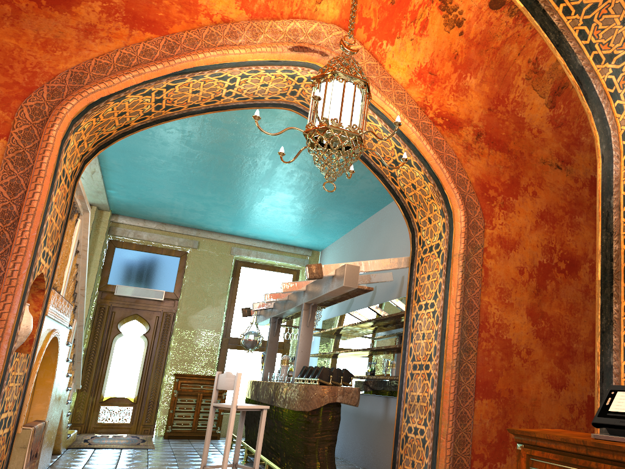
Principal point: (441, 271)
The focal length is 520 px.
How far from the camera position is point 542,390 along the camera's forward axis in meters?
5.87

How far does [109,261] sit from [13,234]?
801 centimetres

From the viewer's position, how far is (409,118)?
5.56 m

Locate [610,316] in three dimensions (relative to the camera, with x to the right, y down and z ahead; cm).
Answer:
(117, 30, 352)

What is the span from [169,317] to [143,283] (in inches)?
36.0

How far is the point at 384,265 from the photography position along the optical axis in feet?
21.4

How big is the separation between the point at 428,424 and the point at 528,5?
3.96 m

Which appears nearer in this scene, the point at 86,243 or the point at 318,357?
the point at 86,243

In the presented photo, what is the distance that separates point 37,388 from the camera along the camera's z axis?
566cm

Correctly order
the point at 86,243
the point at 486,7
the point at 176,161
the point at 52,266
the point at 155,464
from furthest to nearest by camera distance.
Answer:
the point at 176,161, the point at 155,464, the point at 86,243, the point at 486,7, the point at 52,266

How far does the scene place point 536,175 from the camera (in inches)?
250

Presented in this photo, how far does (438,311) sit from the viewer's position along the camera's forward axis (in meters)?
5.69

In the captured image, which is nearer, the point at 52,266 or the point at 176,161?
the point at 52,266

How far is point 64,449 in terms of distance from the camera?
8.01 m

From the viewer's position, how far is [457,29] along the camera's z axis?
18.1 ft

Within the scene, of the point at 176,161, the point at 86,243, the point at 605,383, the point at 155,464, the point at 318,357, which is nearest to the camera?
the point at 605,383

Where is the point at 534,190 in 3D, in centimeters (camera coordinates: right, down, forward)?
(116, -98, 629)

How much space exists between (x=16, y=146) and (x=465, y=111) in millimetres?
4106

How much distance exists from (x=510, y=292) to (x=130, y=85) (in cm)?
414

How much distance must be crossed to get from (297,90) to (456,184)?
205 cm

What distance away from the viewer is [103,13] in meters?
4.30

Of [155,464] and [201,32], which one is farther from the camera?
[155,464]

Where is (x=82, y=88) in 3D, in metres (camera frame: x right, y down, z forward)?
(-2.81, -1.43, 4.08)
